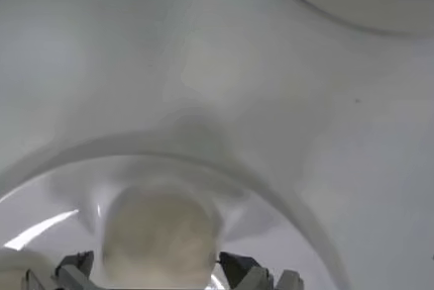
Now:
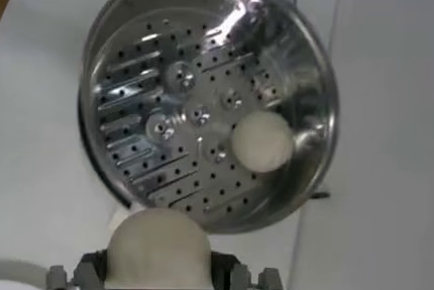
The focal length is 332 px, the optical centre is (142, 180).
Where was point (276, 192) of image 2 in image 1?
out of view
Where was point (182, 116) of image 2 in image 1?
out of view
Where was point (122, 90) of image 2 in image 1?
out of view
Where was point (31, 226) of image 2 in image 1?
[155, 67]
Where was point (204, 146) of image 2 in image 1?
out of view
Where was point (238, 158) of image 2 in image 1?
out of view
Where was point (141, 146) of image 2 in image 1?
out of view
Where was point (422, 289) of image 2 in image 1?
out of view
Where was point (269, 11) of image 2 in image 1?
out of view
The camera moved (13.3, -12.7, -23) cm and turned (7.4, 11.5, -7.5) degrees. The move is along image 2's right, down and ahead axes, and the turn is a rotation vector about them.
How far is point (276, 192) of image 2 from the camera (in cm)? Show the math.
Match in image 1: out of view, so can't triangulate
Depth by eye ≈ 40.7 cm
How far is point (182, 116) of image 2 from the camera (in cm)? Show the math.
Match in image 1: out of view, so can't triangulate
Depth by eye ≈ 41.6 cm
